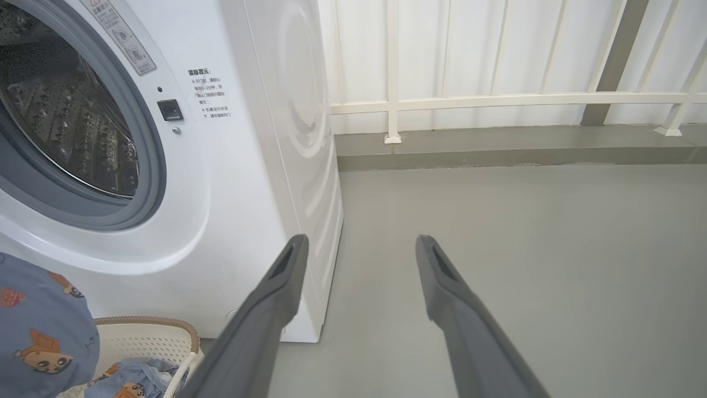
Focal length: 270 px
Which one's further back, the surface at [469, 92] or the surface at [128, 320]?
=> The surface at [469, 92]
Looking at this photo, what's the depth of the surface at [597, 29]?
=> Approx. 863 mm
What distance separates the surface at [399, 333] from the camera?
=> Approx. 522 mm
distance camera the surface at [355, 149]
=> Approx. 1083 mm
